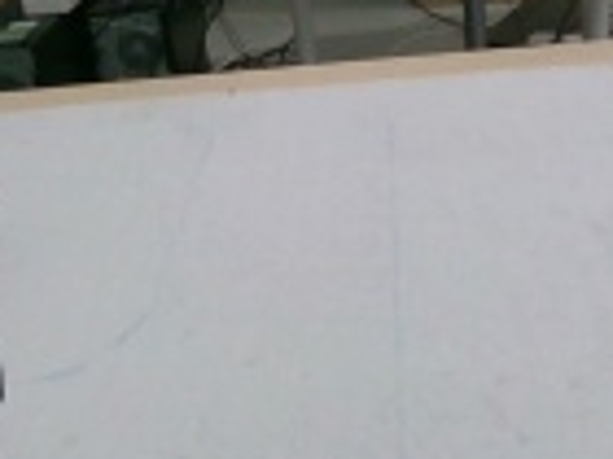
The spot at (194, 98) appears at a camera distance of 16.7 in.
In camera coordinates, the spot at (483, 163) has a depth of 13.4 in.
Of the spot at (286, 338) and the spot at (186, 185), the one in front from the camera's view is the spot at (286, 338).
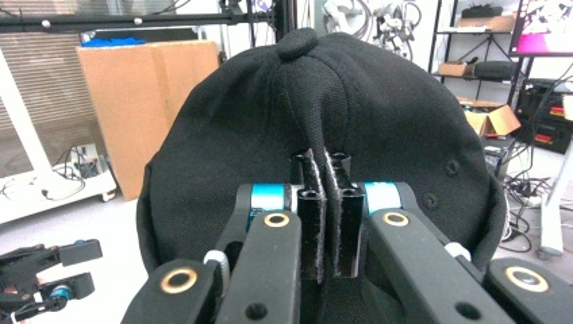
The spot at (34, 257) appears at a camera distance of 12.3 in.
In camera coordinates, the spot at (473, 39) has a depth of 110.7 in.
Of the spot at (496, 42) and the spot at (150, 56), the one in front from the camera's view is the spot at (150, 56).
